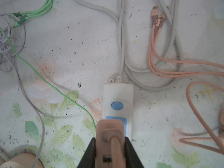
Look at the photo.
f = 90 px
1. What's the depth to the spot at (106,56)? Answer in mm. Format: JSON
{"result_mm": 196}
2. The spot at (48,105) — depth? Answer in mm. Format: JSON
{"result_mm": 207}
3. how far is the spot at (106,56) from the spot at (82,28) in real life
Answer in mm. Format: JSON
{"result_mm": 83}
